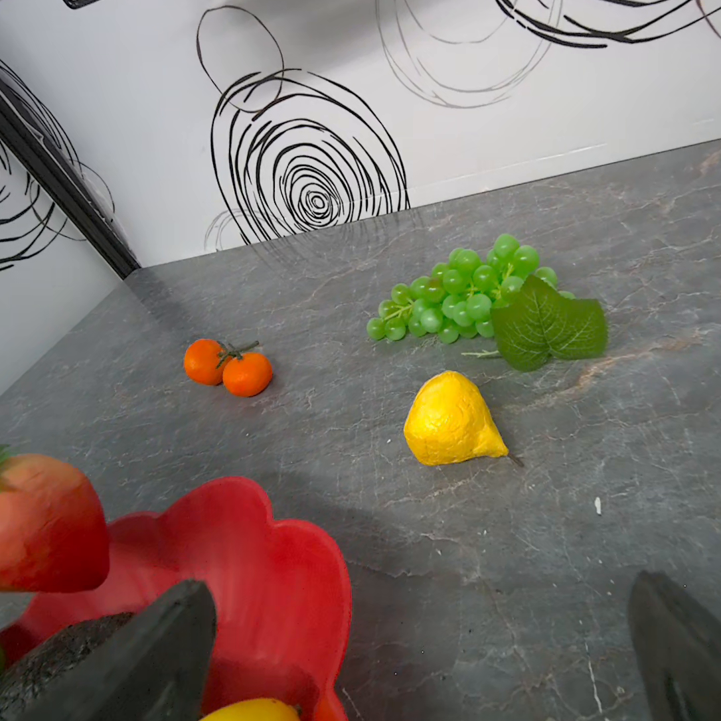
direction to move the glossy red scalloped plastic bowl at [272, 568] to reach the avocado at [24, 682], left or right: left
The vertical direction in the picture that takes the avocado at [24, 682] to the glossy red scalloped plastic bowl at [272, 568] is up.
